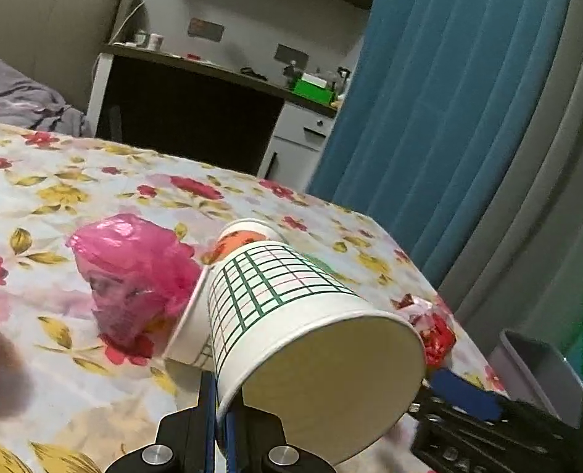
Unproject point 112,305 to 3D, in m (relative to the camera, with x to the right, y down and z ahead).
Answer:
(-0.112, 0.042, 0.214)

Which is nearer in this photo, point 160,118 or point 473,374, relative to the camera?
point 473,374

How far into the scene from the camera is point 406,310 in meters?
0.387

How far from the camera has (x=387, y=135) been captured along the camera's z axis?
3.567 ft

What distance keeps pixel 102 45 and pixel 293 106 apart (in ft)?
2.439

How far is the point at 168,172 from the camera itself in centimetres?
55.0

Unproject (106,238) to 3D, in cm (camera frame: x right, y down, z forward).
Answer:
(-11.0, -0.1, 20.7)

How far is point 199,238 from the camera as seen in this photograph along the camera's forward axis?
40.3 centimetres

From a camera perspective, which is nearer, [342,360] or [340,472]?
[342,360]

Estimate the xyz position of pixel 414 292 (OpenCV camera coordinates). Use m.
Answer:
(0.183, 0.076, 0.528)

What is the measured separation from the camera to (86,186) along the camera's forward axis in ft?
1.338

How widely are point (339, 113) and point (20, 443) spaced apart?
4.706 ft

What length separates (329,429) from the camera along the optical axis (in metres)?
0.129

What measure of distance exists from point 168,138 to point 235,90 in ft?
1.232

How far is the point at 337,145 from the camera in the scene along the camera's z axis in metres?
1.365

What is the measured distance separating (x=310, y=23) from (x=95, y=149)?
1629 mm

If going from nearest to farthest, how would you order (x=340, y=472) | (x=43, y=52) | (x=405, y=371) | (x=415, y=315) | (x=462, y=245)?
(x=405, y=371) → (x=340, y=472) → (x=415, y=315) → (x=462, y=245) → (x=43, y=52)

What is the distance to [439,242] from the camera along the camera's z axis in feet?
2.476

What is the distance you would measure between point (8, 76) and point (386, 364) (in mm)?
1658

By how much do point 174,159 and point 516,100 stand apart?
66.8 cm

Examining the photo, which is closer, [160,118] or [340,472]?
[340,472]

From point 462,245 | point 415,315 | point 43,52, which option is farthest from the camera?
point 43,52

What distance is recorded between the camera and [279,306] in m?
0.110
